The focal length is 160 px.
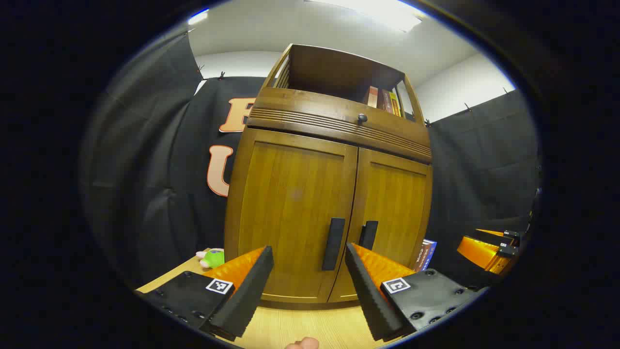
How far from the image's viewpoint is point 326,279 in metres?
0.31

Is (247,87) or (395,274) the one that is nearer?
(395,274)

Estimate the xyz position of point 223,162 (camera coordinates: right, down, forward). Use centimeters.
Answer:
(-48.1, -8.8, 76.4)

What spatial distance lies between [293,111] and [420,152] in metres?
0.39

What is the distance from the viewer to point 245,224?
0.29m

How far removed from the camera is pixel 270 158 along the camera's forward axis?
32.0cm

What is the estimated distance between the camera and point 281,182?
0.32 meters

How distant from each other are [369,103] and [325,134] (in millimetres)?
386

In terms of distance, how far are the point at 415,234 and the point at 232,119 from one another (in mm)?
1070

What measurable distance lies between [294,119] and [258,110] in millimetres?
96

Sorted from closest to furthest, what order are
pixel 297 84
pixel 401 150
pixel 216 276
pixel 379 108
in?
1. pixel 216 276
2. pixel 401 150
3. pixel 379 108
4. pixel 297 84

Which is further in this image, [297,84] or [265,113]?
[297,84]

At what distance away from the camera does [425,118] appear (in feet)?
3.73

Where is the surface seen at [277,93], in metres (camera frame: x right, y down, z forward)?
(-0.087, -0.255, 0.356)

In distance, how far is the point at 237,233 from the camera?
28.6 centimetres

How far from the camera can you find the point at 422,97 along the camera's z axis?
3.869ft

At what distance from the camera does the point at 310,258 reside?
1.021 ft

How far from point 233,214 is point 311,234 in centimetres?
17.3

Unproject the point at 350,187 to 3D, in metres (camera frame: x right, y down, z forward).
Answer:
(0.092, 0.028, 0.340)

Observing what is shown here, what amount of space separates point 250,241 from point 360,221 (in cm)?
25.5

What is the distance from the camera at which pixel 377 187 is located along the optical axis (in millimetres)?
350

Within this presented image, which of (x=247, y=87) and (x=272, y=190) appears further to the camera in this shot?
(x=247, y=87)

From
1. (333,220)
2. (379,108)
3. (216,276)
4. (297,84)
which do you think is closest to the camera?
(216,276)
